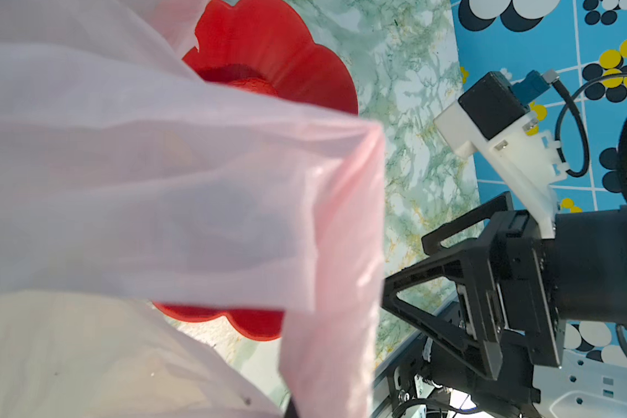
Right now, the red dish located at (271, 38) is 28 centimeters from the gripper tips.
